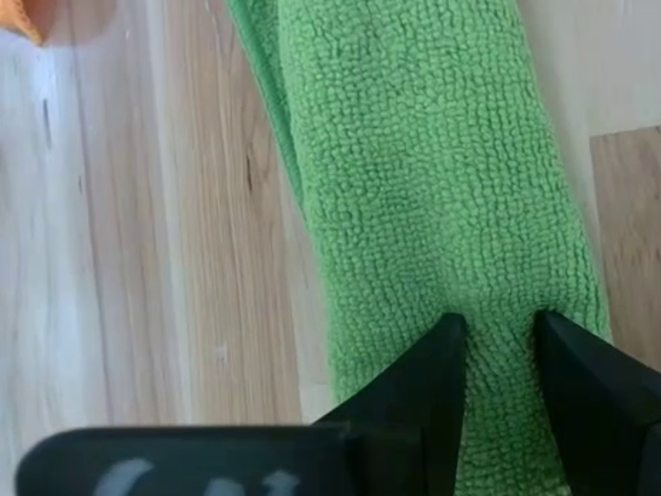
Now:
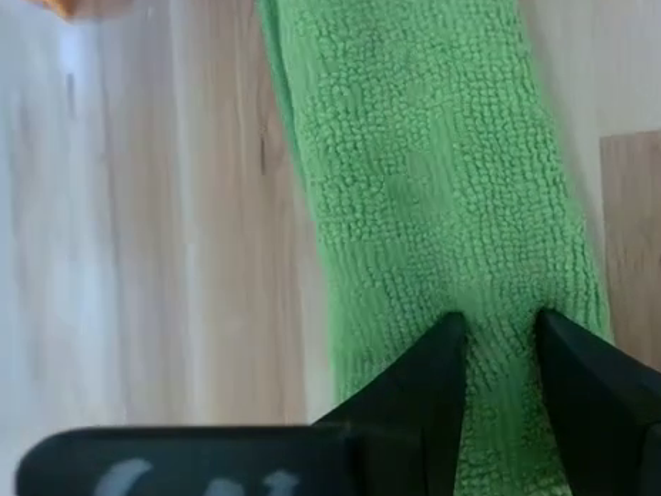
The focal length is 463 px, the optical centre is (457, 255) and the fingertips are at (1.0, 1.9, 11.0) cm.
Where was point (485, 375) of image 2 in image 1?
[485, 378]
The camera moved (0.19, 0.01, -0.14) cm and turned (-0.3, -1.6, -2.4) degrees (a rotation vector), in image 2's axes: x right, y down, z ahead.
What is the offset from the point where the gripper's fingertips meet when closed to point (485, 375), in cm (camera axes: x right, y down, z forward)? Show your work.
Same point in image 1: (485, 378)
Lens distortion: small
Corrected for the turn = (485, 378) rotated by (0.3, 1.6, 2.4) degrees = (493, 377)
Disparity in x = 493 − 485 = 8 px, too small to triangulate
Depth ≈ 10.6 cm
Right of the camera = (x − centre x) × depth / focal length = (485 − 457) × 10.6 / 463 = 0.6 cm
Down from the camera = (y − centre y) × depth / focal length = (375 − 255) × 10.6 / 463 = 2.7 cm
From the fingertips = (right, down, depth) − fingertips = (0.6, 2.7, 10.6) − (1.0, 1.9, 11.0) = (-0.4, 0.8, -0.4) cm
Between the fingers? yes
